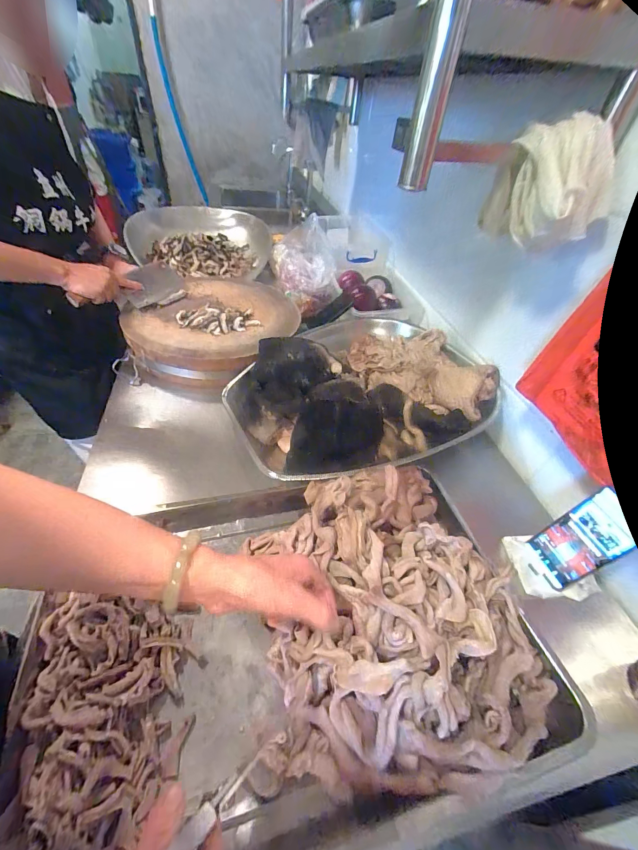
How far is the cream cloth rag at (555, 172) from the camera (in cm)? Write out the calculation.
Opposite edges: (539, 122), (539, 250)
True size: about 17.3 cm
Size in the image = 250 - 122 = 128 px
Focal length: about 330 px
Distance from the camera = focal length * true size / size in the image = 330 * 17.3 / 128 = 44.6 cm
